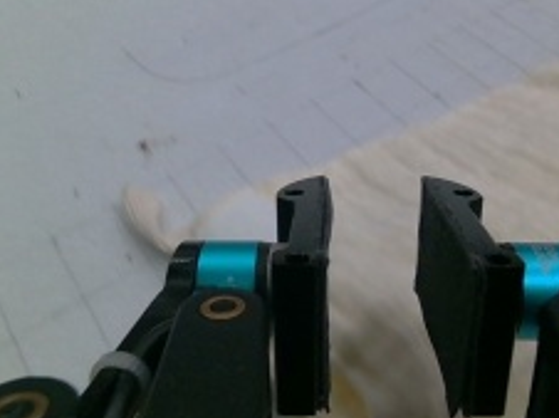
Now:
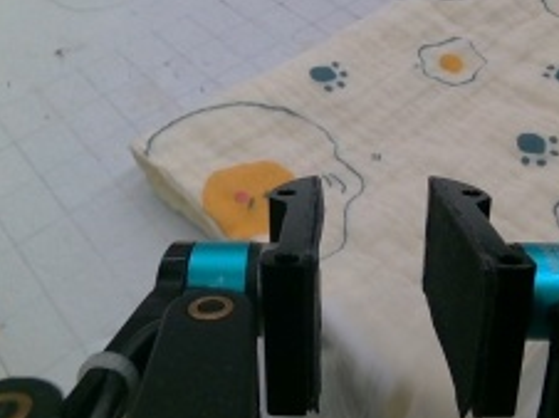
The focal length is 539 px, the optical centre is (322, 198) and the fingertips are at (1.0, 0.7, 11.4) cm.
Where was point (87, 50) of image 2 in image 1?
[182, 146]
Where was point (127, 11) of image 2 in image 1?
[232, 86]
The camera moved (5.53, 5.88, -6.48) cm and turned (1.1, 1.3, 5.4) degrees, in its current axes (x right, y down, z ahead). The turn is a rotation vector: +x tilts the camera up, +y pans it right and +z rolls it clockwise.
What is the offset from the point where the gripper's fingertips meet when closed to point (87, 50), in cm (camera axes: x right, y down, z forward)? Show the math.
Match in image 1: (182, 146)
Lens distortion: small
Without the rotation = (182, 146) rotated by (-1.1, -1.3, -5.4) degrees = (165, 170)
Disparity in y = 170 - 50 = 120 px
Pixels from centre = 170 - 198 = -28 px
Depth = (focal length · move down - pixels from centre · move ahead) / disparity = (539 · 5.88 - (-28) · (-6.48)) / 120 = (3169.32 - 181.44) / 120 = 2987.88 / 120 = 24.9 cm
Right of the camera = (x - centre x) · depth / focal length = (87 - 322) · 24.9 / 539 = -10.9 cm
Down from the camera = (y - centre y) · depth / focal length = (50 - 198) · 24.9 / 539 = -6.8 cm
Offset = (right, down, depth) - fingertips = (-10.9, -6.8, 24.9) - (1.0, 0.7, 11.4) = (-11.9, -7.5, 13.5) cm
Would closing now pinch that exact spot? no
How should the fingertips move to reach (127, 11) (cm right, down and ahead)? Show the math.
Match in image 1: (232, 86)
Lens distortion: small
Without the rotation = (232, 86) rotated by (-1.1, -1.3, -5.4) degrees = (210, 106)
Disparity in y = 106 - 11 = 95 px
Pixels from centre = 106 - 198 = -92 px
Depth = (focal length · move down - pixels from centre · move ahead) / disparity = (539 · 5.88 - (-92) · (-6.48)) / 95 = (3169.32 - 596.16) / 95 = 2573.16 / 95 = 27.1 cm
Right of the camera = (x - centre x) · depth / focal length = (127 - 322) · 27.1 / 539 = -9.8 cm
Down from the camera = (y - centre y) · depth / focal length = (11 - 198) · 27.1 / 539 = -9.4 cm
Offset = (right, down, depth) - fingertips = (-9.8, -9.4, 27.1) - (1.0, 0.7, 11.4) = (-10.8, -10.1, 15.7) cm
Would closing now pinch that exact spot? no
